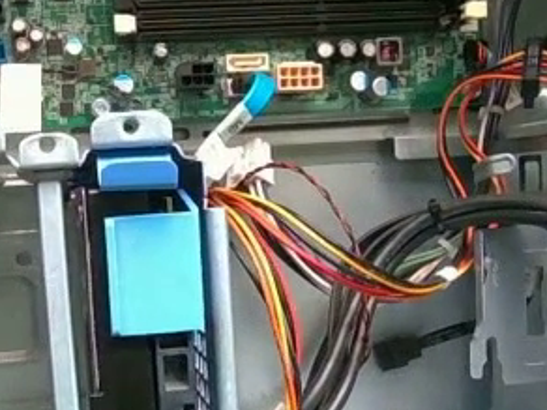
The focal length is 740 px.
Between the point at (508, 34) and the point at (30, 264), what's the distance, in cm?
approx. 21.9 centimeters
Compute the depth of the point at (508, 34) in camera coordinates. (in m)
approx. 0.328 meters
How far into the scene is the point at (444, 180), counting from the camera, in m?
approx. 0.345 meters
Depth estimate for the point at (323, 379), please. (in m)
approx. 0.259 meters
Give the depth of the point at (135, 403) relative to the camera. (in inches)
approx. 6.3 inches
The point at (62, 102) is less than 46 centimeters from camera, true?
yes
